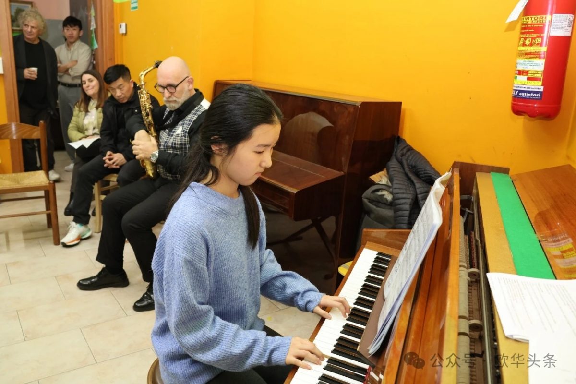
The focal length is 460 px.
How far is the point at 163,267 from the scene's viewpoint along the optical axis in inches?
43.6

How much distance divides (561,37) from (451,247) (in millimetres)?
1172

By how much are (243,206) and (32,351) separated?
151 cm

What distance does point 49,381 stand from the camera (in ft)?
6.38

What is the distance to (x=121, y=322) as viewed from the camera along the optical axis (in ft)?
7.88

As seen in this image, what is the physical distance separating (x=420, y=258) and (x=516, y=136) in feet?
4.97

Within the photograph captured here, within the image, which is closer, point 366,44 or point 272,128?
point 272,128

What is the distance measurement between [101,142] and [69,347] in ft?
5.50

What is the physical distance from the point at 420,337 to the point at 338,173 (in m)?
1.59

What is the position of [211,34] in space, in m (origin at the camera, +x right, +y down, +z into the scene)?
(-0.57, -1.16, 3.41)

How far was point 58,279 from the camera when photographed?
279 centimetres

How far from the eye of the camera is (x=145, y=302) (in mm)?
2541

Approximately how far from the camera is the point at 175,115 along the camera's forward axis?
256cm

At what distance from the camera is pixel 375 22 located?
265 centimetres

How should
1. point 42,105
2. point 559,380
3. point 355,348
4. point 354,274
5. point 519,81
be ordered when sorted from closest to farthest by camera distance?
point 559,380 → point 355,348 → point 354,274 → point 519,81 → point 42,105

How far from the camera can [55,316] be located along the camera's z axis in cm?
242

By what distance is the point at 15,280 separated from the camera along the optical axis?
275 cm

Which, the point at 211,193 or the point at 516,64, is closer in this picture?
the point at 211,193

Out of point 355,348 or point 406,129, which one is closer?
point 355,348

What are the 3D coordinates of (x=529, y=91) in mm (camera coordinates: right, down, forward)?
(936, -390, 1795)

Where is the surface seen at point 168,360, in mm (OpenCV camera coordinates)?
(-303, 427, 1171)

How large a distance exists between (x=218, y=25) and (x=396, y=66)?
1498 mm

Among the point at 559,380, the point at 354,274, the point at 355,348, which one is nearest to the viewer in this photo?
the point at 559,380
